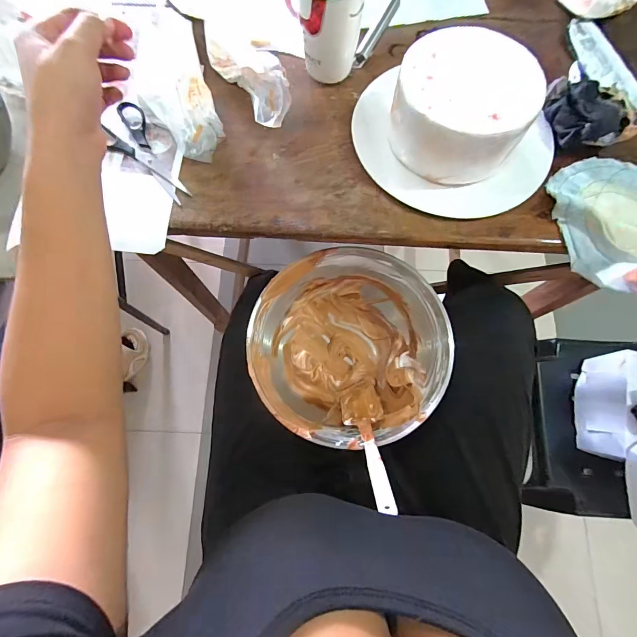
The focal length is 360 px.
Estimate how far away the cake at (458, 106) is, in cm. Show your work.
Endpoints: (467, 25), (467, 185)
Real span ≈ 17.8 cm
Span in pixels = 185 - 25 = 160 px
Depth = focal length · real span / span in pixels = 360 · 17.8 / 160 = 40.0 cm
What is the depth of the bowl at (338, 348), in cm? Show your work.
Endpoints: (246, 348), (455, 348)
Real span ≈ 27.8 cm
Span in pixels = 455 - 246 = 209 px
Depth = focal length · real span / span in pixels = 360 · 27.8 / 209 = 47.9 cm
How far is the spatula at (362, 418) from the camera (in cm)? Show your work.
Endpoints: (358, 384), (395, 516)
Real span ≈ 14.9 cm
Span in pixels = √((395 - 358)² + (516 - 384)²) = 137 px
Depth = focal length · real span / span in pixels = 360 · 14.9 / 137 = 39.2 cm
